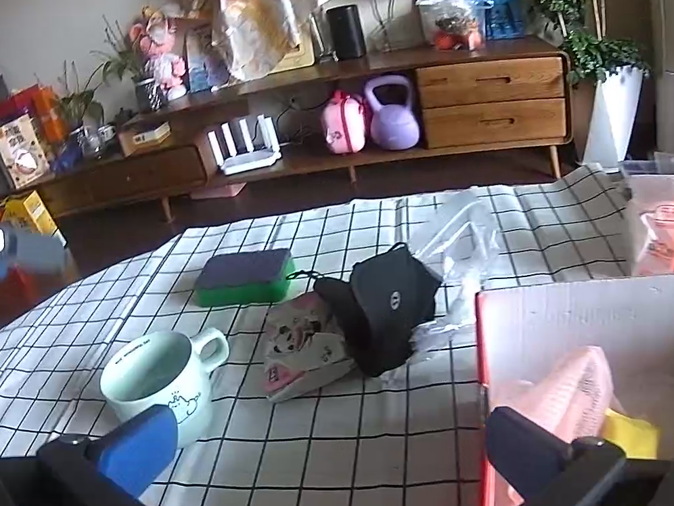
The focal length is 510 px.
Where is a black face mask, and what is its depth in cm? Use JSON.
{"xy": [387, 294], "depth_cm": 37.8}
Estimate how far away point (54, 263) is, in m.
0.236
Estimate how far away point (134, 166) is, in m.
1.925
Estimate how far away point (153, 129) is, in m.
1.884
